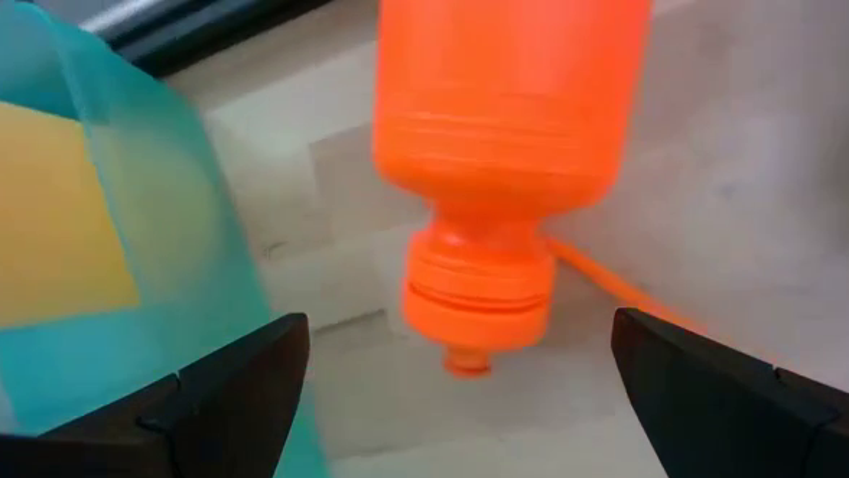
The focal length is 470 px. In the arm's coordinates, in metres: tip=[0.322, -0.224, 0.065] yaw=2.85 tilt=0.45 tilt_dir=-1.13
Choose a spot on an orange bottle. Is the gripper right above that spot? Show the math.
Orange bottle: at (506, 137)
Spot straight below the gripper: (491, 323)
Offset right in the picture ~ 0.007 m
Offset up in the picture ~ 0.048 m
Picture right, in the arm's axes = (cos(yaw), sin(yaw)) = (cos(2.85), sin(2.85)) = (-0.958, 0.287)
Picture up, in the arm's axes = (-sin(yaw), cos(yaw)) = (-0.287, -0.958)
Move = offset right * picture right + offset up * picture up = 0.007 * (-0.958, 0.287) + 0.048 * (-0.287, -0.958) = (-0.020, -0.044) m
Goal = tip + move = (0.322, -0.224) + (-0.020, -0.044) = (0.302, -0.268) m
Length of the move = sqrt((-0.020)**2 + (-0.044)**2) = 0.048 m
Lined up (within 0.02 m)? 0.048 >= 0.02, so no
